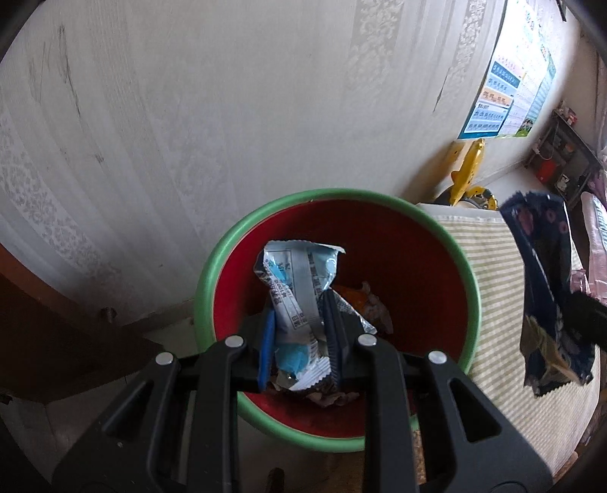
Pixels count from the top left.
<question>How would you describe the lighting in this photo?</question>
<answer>Dim and uneven, brighter at upper right</answer>
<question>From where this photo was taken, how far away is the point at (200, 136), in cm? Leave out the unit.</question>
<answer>25.1</answer>
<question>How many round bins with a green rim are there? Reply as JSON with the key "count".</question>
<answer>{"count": 1}</answer>
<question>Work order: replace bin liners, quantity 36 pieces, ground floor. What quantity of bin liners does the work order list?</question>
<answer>The work order lists 36 pieces.</answer>
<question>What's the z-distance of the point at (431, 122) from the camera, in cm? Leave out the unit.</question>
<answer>42.2</answer>
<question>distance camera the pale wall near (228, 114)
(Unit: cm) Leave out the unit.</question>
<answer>24.4</answer>
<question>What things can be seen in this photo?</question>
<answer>A round bin with wrappers in it, black gripper jaws, a patterned pale wall, a wall calendar, a yellow object and a checked cloth are in view.</answer>
